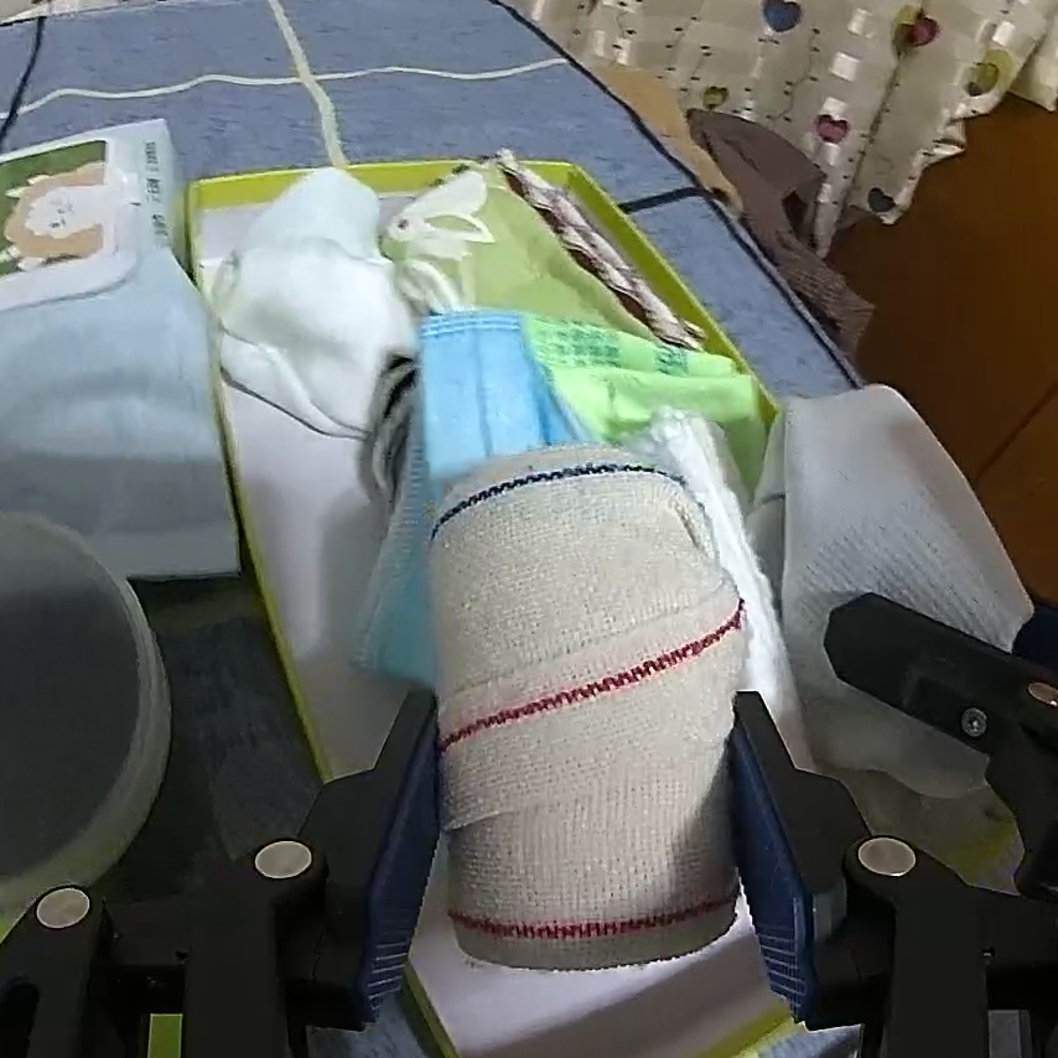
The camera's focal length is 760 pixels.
the cream bandage roll at x=591, y=625 measured width:
41mm
